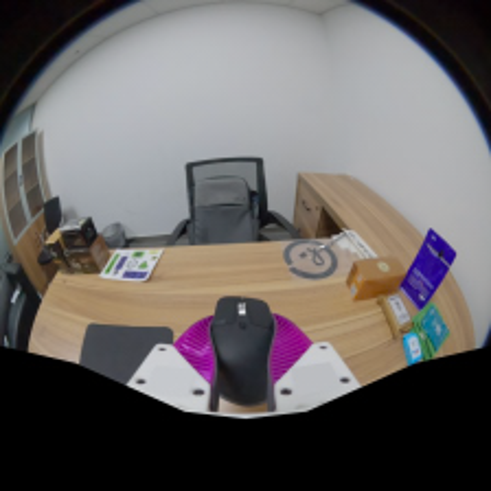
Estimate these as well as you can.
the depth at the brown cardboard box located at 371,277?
The depth is 14.1 inches.
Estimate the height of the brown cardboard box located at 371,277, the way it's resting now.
It's 3.1 inches tall.
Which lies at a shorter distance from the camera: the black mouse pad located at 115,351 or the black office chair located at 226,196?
Pretty sure it's the black mouse pad.
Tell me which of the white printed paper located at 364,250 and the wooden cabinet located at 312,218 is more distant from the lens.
the wooden cabinet
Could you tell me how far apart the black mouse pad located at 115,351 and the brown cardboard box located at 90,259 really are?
My estimate is 12.1 inches.
